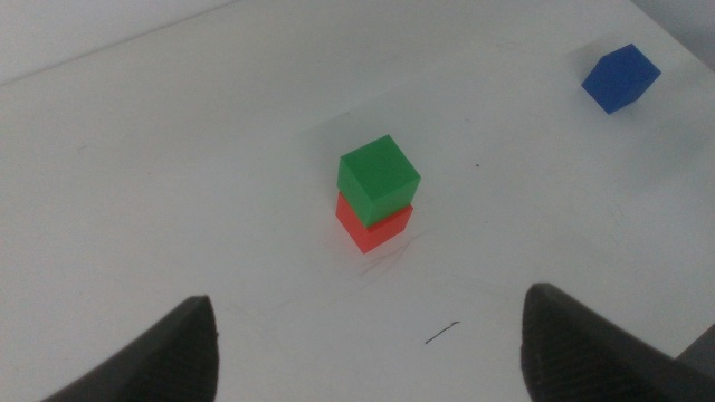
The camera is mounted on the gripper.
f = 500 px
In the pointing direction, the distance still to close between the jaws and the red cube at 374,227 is 0.309 metres.
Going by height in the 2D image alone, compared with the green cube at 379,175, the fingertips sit lower.
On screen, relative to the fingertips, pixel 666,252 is higher.
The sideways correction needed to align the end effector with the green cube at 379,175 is 0.014 metres right.
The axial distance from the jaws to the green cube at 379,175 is 0.289 metres.
